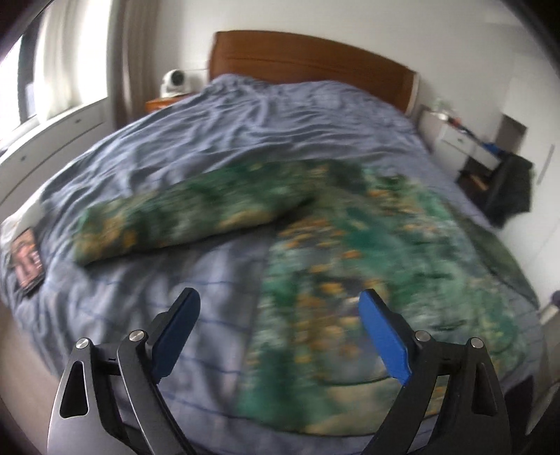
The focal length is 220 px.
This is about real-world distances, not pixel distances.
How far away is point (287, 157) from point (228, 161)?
6.18 inches

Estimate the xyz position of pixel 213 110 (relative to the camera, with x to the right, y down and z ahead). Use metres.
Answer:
(-0.308, -0.583, 0.887)

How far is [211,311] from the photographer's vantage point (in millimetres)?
236

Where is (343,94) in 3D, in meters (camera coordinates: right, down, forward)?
(0.464, -0.977, 1.258)

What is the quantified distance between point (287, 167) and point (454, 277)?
422 mm

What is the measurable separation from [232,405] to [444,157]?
83.52 inches

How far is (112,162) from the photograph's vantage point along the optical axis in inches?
17.60

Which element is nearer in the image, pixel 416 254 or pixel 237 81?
pixel 416 254

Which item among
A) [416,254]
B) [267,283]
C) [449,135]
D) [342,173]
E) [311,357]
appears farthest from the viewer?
[449,135]

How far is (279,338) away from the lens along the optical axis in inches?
8.21

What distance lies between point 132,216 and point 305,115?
106.2 centimetres

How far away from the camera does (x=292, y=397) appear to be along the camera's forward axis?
0.164m

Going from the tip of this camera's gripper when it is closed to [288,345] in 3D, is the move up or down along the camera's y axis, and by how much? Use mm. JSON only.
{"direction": "down", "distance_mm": 82}

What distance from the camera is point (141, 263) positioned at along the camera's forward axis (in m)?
0.268

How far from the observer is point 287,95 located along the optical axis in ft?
4.335

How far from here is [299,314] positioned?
0.237 metres

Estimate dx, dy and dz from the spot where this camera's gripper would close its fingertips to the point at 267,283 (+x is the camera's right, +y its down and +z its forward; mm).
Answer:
(-13, 29, 138)

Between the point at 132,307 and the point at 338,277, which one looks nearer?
the point at 132,307

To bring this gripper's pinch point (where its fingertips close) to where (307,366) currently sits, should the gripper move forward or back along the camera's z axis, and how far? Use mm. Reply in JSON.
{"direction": "forward", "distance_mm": 58}

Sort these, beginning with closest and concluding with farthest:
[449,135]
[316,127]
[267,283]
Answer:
[267,283], [316,127], [449,135]

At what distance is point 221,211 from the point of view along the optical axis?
33.0 centimetres

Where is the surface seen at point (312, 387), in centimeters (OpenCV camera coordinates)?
(3.4, 15.3, 17.4)

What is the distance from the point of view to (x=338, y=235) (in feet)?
1.141

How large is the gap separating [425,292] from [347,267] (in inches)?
5.45

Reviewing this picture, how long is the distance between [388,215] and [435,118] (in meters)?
1.756

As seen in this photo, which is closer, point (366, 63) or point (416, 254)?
point (416, 254)

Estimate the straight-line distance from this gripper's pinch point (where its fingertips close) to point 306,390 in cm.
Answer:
13.0
